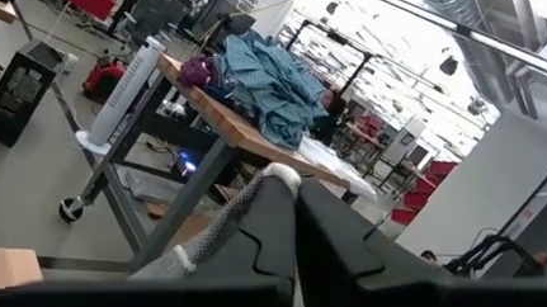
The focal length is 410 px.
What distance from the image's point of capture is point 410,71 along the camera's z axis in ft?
16.62

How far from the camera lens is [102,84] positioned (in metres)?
3.98

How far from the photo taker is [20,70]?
7.591 ft

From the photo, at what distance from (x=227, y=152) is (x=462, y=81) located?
424.4 cm

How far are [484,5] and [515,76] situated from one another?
0.90 meters

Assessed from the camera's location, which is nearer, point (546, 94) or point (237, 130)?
point (237, 130)

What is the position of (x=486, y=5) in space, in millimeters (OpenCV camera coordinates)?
(2239, -1562, 4329)

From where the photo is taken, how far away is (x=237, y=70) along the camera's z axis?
5.782ft

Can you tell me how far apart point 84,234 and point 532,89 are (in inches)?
188.37

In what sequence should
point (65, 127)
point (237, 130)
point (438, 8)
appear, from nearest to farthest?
point (237, 130), point (65, 127), point (438, 8)

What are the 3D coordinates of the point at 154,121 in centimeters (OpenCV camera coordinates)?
(-63.1, -17.2, 211.8)

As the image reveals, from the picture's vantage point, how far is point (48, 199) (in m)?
2.23

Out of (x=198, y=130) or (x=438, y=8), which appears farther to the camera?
(x=438, y=8)

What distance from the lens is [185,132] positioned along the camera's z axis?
229.2 cm

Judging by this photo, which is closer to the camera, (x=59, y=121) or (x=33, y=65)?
(x=33, y=65)

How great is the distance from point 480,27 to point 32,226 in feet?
15.11

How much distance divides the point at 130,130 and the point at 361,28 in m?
3.75

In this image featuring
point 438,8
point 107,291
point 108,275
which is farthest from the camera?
point 438,8

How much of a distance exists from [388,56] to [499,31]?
1.20m

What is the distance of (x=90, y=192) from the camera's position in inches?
82.84

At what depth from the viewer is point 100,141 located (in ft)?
10.21

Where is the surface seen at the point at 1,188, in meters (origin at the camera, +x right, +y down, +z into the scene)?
(-1.429, 0.185, 2.066)

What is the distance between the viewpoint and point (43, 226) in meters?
2.02
